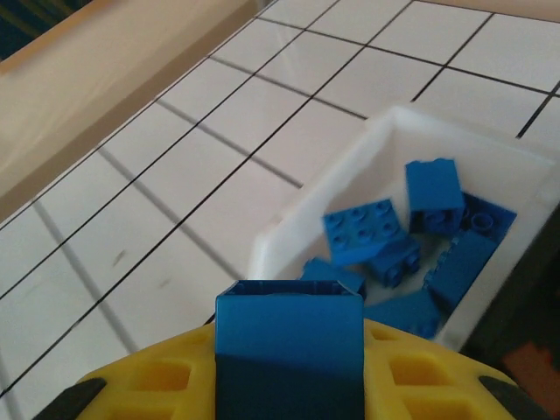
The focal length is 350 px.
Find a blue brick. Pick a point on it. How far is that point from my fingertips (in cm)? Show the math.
Where the fingertips would meet: pixel (287, 341), depth ≈ 9.3 cm
Blue brick: pixel (290, 336), depth ≈ 6.5 cm
Ahead = object depth − fingertip depth = 6.5 − 9.3 = -2.8 cm
Right of the fingertips ≈ 0.0 cm
Down from the fingertips ≈ -1.1 cm
Straight-line distance = √(ahead² + right² + down²) = √((-2.8)² + 0.0² + (-1.1)²) = 3.0 cm
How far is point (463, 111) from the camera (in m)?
0.32
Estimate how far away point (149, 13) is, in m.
0.48
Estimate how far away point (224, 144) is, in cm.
38.5
